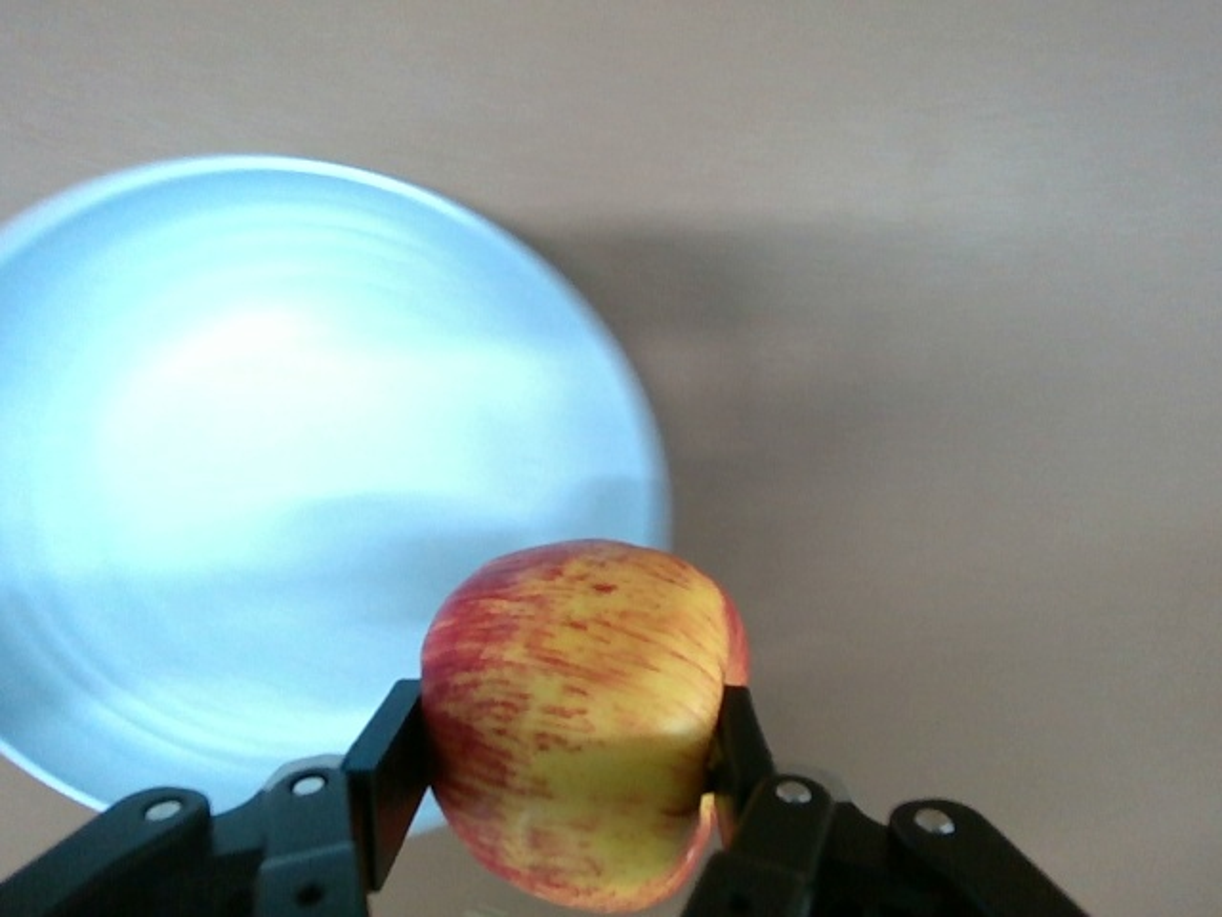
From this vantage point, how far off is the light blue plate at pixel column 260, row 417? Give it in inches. 8.2
